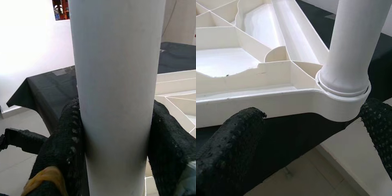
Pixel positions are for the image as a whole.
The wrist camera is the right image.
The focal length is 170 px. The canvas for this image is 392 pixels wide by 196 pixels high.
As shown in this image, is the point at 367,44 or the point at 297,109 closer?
the point at 367,44

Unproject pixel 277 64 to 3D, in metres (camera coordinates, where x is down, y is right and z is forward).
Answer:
(-0.037, -0.019, 0.190)

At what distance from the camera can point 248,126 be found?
78 mm

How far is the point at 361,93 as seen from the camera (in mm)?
155

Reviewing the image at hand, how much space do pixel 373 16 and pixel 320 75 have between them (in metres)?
0.066

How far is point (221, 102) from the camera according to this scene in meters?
0.149

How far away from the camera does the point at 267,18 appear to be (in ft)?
1.206

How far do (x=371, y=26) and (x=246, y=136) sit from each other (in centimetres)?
10.6

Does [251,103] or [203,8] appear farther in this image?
[203,8]

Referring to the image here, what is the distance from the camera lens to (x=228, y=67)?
0.790ft

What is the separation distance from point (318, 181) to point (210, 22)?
0.784 metres

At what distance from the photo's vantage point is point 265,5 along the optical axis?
42.5cm

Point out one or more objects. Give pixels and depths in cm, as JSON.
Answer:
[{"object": "corner socket", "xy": [342, 102], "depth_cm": 15.3}]

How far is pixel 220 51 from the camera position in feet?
0.887

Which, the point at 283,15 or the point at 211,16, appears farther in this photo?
the point at 283,15

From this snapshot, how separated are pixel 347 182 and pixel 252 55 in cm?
78.9

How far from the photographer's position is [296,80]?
192 mm

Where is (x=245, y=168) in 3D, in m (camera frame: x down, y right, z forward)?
(0.030, -0.021, 0.073)
